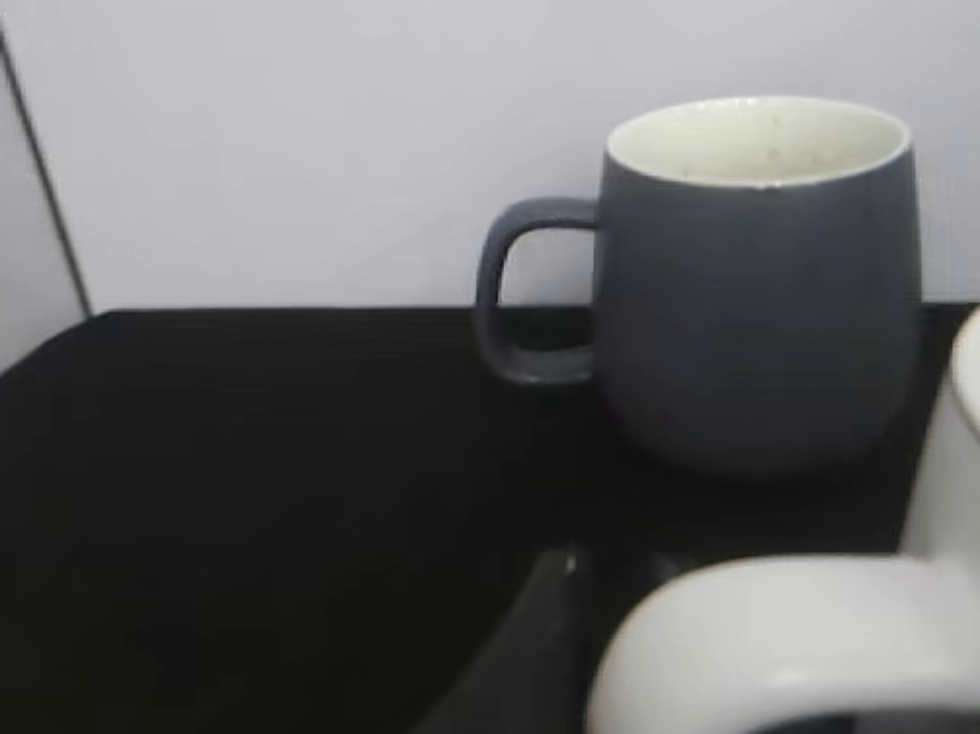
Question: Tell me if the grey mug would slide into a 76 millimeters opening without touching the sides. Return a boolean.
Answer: False

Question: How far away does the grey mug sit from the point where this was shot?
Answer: 219 millimeters

